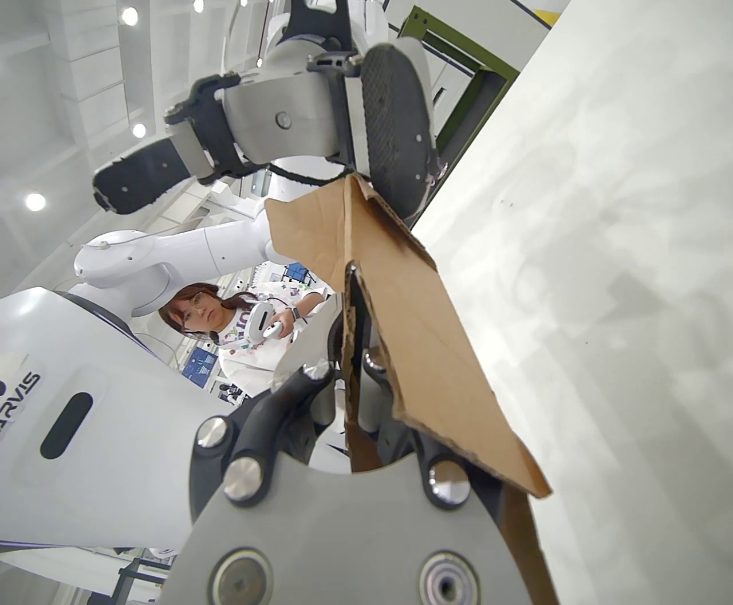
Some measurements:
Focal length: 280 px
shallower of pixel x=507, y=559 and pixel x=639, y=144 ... Pixel x=507, y=559.
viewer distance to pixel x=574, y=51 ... 292 mm.
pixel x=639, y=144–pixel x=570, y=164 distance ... 63 mm.
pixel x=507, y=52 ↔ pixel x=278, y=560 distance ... 1501 mm.
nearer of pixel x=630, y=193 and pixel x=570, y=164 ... Pixel x=630, y=193.
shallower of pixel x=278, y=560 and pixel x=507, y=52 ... Pixel x=278, y=560.
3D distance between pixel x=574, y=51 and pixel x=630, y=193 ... 225 mm.
